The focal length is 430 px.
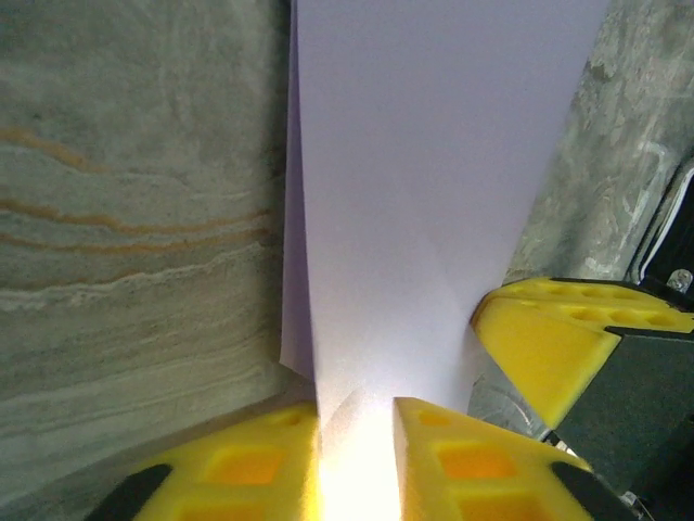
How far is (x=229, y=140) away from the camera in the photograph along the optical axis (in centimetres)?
6.1

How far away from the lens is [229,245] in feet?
0.225

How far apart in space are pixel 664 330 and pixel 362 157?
106 millimetres

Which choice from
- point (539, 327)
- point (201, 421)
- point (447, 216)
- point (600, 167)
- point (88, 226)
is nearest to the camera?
point (88, 226)

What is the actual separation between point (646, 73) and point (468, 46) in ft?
0.430

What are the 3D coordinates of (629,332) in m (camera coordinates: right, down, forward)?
(0.078, 0.020, 0.119)

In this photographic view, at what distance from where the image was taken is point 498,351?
139 millimetres

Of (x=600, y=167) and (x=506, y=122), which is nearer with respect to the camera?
(x=506, y=122)

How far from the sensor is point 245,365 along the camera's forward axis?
8.2 cm

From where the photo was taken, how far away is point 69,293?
2.16 inches

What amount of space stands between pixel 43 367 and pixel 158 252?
2.1cm

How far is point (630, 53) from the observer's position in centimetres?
15.1

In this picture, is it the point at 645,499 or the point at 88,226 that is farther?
the point at 645,499

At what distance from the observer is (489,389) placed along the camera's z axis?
0.198 meters

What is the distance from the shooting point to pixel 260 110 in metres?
0.063

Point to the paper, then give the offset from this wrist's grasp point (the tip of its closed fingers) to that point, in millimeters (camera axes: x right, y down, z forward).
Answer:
[434,185], offset (18, -53, 7)

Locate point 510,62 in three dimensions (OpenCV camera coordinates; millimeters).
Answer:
(38, -47, 101)

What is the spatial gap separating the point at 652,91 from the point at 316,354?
0.632 feet
